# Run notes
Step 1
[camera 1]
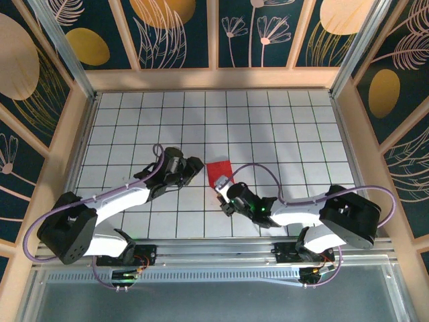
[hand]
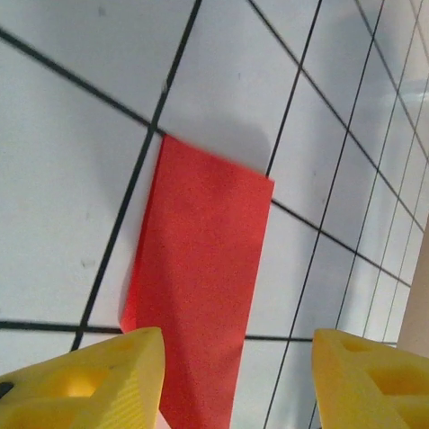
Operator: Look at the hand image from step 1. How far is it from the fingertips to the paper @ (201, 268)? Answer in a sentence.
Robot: Distance from the claw tips to the paper @ (201, 268) is estimated at 4.7 inches.
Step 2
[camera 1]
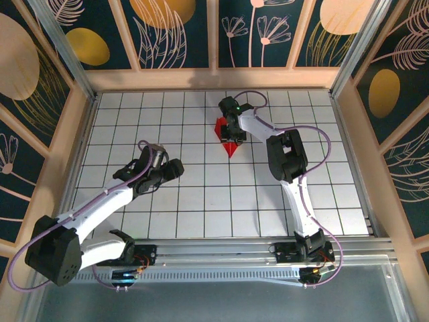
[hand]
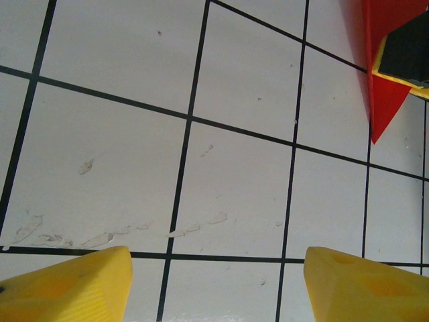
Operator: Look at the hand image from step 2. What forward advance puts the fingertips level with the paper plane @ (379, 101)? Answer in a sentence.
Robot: Only counting the approach direction, the paper plane @ (379, 101) is forward of the fingertip plane by 8.4 inches.
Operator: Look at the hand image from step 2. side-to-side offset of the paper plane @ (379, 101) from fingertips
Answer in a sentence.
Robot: Seen from the wrist camera, the paper plane @ (379, 101) is offset from the fingertips by 6.9 inches to the right.
